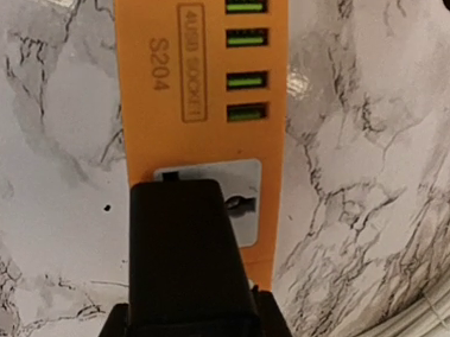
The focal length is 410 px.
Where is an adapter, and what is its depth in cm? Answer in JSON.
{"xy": [201, 16], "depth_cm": 10.7}
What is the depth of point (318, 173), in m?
0.167
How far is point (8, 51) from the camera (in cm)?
13.1
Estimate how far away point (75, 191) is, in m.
0.151
